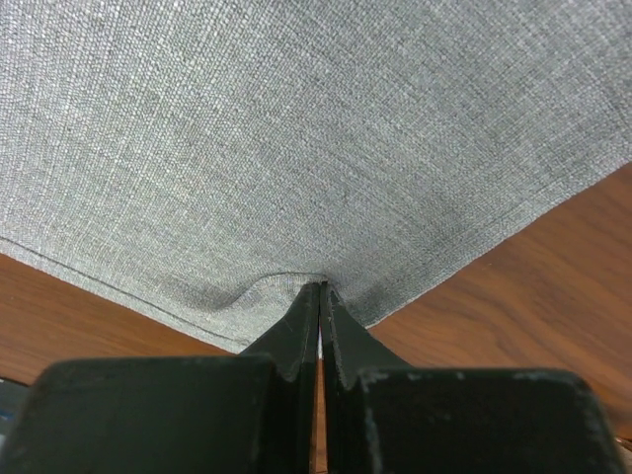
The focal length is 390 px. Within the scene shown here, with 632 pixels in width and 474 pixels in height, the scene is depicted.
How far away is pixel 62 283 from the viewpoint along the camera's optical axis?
0.176 meters

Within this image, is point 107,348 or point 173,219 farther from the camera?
point 107,348

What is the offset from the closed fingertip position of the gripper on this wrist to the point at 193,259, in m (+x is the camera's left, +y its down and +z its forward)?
(0.049, -0.012, 0.001)

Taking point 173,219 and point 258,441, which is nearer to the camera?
point 258,441

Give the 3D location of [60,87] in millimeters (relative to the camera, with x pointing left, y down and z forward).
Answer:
(74, -44, 108)

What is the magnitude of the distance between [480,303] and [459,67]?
9.3cm

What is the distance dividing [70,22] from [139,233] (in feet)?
0.233

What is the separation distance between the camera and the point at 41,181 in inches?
5.19

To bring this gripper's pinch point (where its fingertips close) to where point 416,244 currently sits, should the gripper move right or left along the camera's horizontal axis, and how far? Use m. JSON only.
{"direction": "right", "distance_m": 0.033}

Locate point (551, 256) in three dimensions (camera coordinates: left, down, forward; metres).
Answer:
(-0.078, 0.004, 0.132)

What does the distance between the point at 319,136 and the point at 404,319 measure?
0.090 metres

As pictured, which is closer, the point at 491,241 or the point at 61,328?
the point at 491,241

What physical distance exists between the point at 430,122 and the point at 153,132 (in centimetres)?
8.0

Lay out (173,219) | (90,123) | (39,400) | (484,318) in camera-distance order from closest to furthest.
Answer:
(39,400) < (90,123) < (173,219) < (484,318)

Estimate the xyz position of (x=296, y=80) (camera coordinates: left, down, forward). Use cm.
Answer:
(0.7, -4.2, 10.1)

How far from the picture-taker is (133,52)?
0.326 ft

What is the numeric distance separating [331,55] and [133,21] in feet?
0.161

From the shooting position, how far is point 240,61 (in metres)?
0.099

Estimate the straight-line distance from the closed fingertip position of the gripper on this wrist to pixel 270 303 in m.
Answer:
0.025

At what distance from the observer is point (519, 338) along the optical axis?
0.165m

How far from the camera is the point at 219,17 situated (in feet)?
0.300

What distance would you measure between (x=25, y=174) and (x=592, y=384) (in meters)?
0.254

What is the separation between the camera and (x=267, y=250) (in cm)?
14.4

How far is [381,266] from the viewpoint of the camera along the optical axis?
0.143 m

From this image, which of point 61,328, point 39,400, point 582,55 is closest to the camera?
point 39,400

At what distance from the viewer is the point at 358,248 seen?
13.8 cm

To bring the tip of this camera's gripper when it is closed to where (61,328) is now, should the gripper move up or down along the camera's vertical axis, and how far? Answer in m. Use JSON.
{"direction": "down", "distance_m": 0.027}
